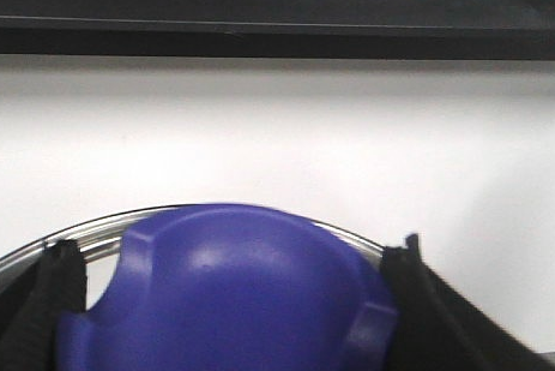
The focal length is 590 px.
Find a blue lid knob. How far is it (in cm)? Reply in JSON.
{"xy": [237, 317], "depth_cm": 10.8}
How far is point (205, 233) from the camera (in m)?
0.116
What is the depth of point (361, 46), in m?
0.375
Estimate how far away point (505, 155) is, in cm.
49.2
